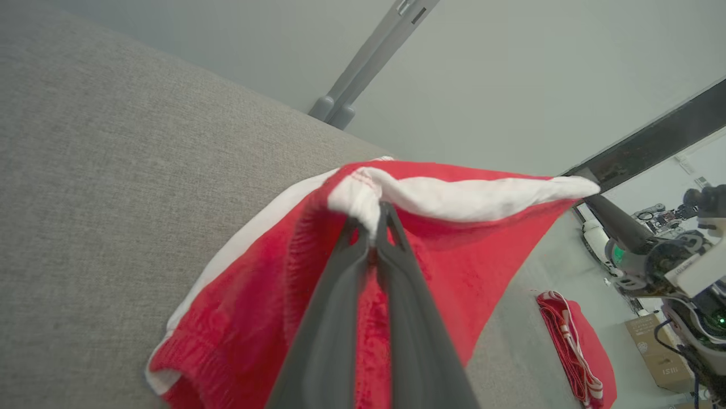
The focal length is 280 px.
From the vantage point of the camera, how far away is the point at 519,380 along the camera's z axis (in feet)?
0.94

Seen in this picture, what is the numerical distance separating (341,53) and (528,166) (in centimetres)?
85.8

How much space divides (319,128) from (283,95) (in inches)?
13.14

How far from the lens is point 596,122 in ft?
3.00

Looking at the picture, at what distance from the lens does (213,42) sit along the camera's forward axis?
0.49m

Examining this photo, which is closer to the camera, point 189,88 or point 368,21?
point 189,88

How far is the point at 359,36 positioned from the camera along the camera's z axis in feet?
1.77

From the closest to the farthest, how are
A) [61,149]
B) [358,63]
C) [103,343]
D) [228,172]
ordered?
[103,343] → [61,149] → [228,172] → [358,63]

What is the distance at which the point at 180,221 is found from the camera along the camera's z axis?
0.527 feet

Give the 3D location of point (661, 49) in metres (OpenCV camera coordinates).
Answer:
(0.818, -0.398, 0.705)

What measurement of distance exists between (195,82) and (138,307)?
195 millimetres

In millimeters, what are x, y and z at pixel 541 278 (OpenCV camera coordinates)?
(335, 156, 509)

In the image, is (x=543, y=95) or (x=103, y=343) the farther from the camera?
(x=543, y=95)

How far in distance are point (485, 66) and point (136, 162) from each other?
27.91 inches

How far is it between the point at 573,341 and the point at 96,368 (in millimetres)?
522

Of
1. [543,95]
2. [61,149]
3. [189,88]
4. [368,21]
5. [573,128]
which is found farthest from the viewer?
[573,128]

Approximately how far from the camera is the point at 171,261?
14.6 centimetres

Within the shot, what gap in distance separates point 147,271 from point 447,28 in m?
0.64

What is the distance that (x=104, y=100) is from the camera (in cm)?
17.3

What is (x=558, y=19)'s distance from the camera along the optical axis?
587mm

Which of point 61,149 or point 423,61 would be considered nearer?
point 61,149

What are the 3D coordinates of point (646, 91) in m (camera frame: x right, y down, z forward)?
(0.895, -0.328, 0.827)

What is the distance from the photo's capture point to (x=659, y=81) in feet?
2.64
